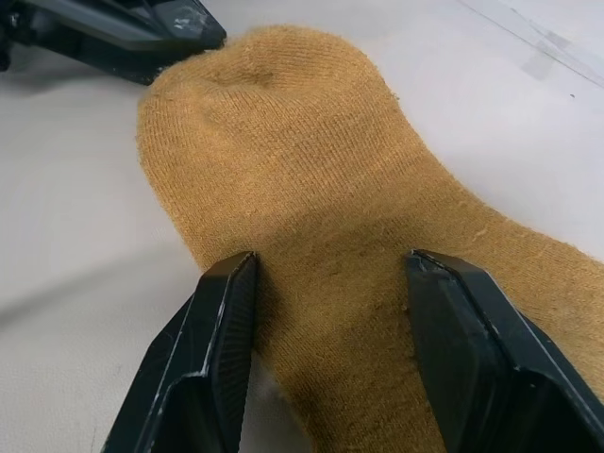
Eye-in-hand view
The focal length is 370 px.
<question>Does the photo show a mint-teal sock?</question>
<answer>no</answer>
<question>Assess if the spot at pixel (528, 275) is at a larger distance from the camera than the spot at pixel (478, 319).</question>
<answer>yes</answer>
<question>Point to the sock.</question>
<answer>(311, 188)</answer>
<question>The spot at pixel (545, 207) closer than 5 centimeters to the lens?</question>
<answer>no</answer>
